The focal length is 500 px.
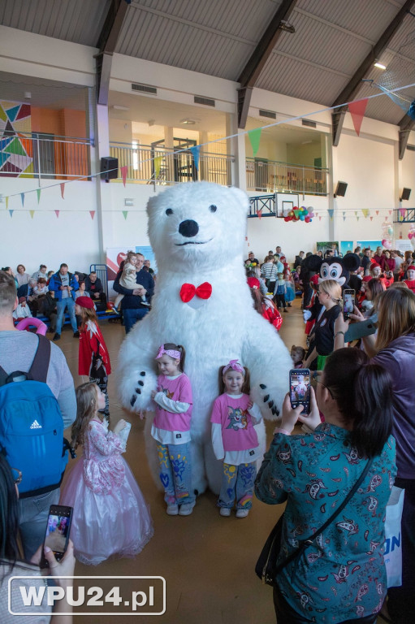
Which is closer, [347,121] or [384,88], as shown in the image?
[384,88]

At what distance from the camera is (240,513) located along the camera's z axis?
2918 millimetres

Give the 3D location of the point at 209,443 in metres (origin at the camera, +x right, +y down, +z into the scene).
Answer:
(0.01, 0.80, 3.07)

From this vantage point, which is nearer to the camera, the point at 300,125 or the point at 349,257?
the point at 349,257

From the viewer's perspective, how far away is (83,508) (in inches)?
97.8

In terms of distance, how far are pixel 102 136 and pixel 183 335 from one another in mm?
10408

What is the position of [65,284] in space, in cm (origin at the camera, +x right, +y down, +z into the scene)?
(-274, -52, 966)

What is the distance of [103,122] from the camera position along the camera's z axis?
39.8 ft

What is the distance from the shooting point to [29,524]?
188 cm

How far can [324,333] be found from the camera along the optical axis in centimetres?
361

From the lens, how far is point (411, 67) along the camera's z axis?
6.34 m

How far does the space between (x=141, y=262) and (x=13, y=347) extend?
264 inches

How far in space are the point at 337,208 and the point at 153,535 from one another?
1741 centimetres

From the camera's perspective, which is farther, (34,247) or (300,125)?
(300,125)

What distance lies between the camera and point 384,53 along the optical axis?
1536 centimetres

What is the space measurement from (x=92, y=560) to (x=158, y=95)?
1250 cm

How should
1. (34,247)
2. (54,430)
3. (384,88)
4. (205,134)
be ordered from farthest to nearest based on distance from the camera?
(205,134), (34,247), (384,88), (54,430)

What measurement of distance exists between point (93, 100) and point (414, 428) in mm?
11921

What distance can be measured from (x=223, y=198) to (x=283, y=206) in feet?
44.4

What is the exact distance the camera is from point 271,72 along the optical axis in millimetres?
14766

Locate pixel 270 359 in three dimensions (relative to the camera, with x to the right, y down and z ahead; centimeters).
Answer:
(38, 29, 301)

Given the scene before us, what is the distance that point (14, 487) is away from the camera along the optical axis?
3.81 ft

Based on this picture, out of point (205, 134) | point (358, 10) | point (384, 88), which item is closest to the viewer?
point (384, 88)
